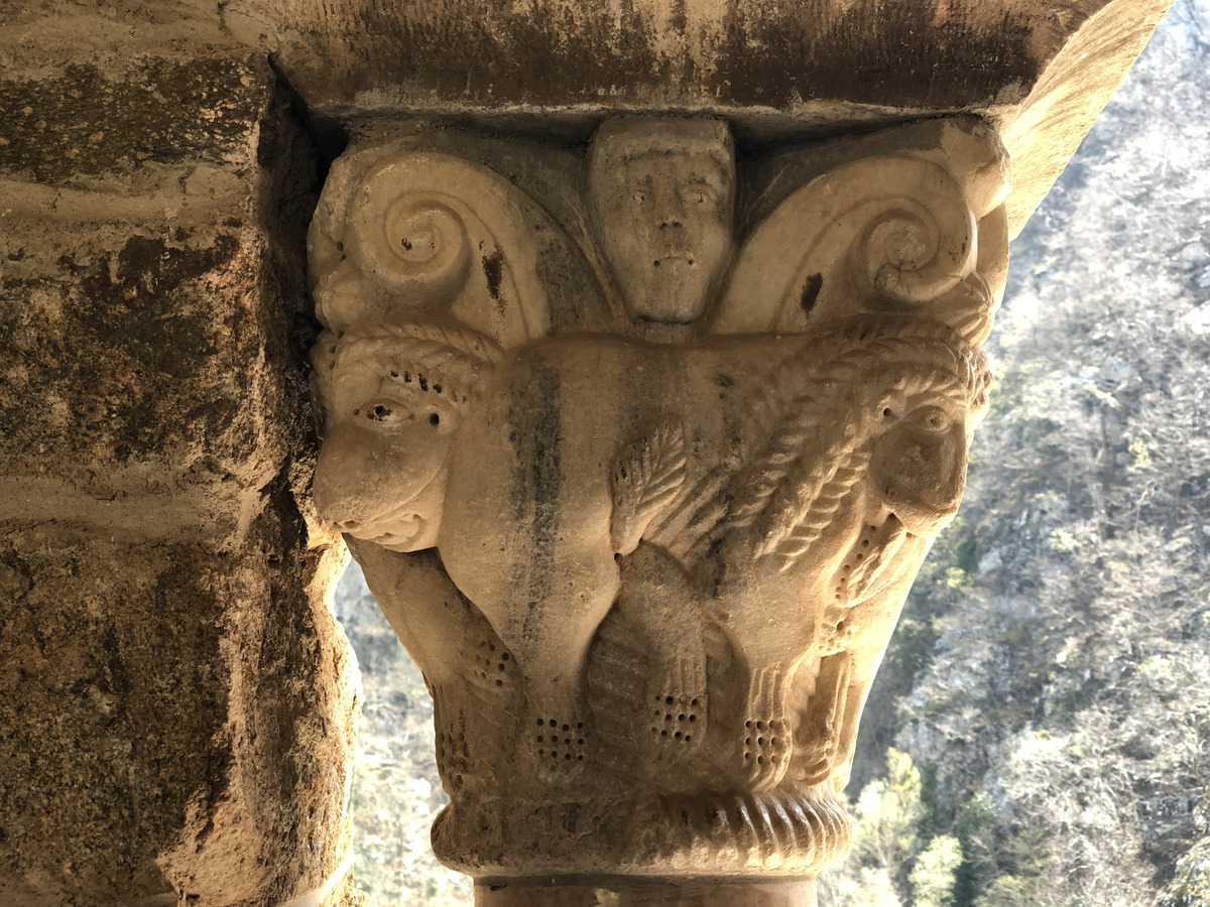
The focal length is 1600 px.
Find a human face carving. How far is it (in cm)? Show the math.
Position in the image: (664, 214)
Endpoints: (657, 122), (672, 322)
Span in pixels = √((672 − 657)² + (322 − 122)²) = 201 px
True span ≈ 10.3 cm
Distance = focal length × true span / span in pixels = 1600 × 10.3 / 201 = 82.0 cm
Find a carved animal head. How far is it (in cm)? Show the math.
Position in the image: (391, 424)
Endpoints: (367, 538), (415, 322)
Span in pixels = √((415 − 367)² + (538 − 322)²) = 221 px
True span ≈ 11.1 cm
Distance = focal length × true span / span in pixels = 1600 × 11.1 / 221 = 80.4 cm
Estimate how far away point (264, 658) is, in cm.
81.9
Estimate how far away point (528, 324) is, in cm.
82.7
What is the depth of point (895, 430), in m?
0.802
